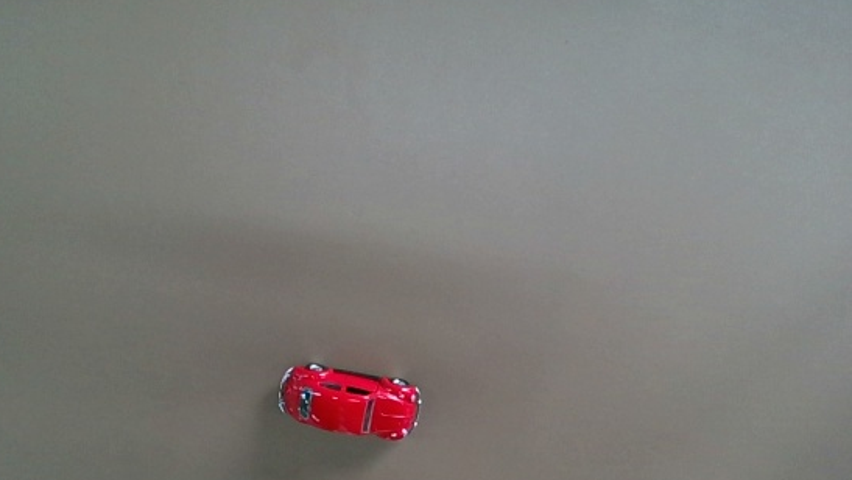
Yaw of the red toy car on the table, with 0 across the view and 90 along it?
13°.
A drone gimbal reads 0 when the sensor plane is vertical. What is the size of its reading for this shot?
83°.
